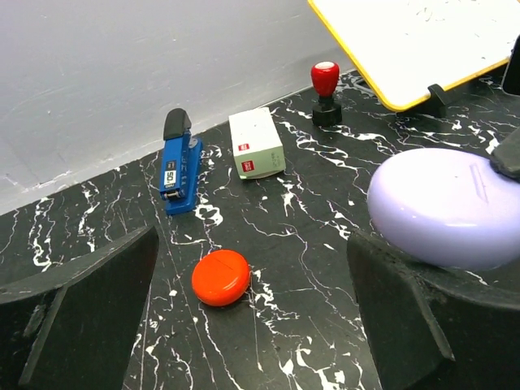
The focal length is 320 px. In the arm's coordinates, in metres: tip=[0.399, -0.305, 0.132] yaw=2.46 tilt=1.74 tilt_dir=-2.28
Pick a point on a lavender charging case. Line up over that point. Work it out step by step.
Lavender charging case: pixel (439, 203)
Going straight down, the gripper lands at: (281, 351)
Offset right in the picture ≈ 0.064 m
Offset up in the picture ≈ -0.033 m, after correcting for the viewing angle (in raw pixels, the point is above the landing spot)
Picture right, in the arm's axes = (cos(yaw), sin(yaw)) = (cos(2.46), sin(2.46)) = (-0.777, 0.630)
Picture up, in the arm's axes = (-sin(yaw), cos(yaw)) = (-0.630, -0.777)
Move = offset right × picture right + offset up × picture up = 0.064 × (-0.777, 0.630) + (-0.033) × (-0.630, -0.777) = (-0.029, 0.066) m
Goal = tip + move = (0.399, -0.305) + (-0.029, 0.066) = (0.370, -0.239) m
Length of the move = √((-0.029)² + 0.066²) = 0.072 m
Already lined up (within 0.02 m)? 0.072 ≥ 0.02, so no
